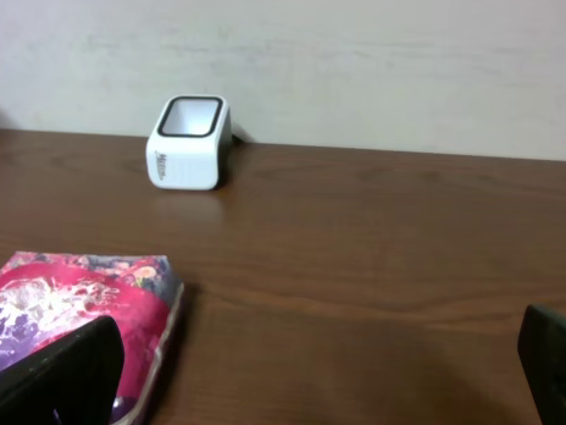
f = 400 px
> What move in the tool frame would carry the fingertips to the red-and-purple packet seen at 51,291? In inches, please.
6.7 left, 3.4 down, 5.3 forward
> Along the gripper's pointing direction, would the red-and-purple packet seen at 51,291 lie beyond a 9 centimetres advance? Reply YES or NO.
YES
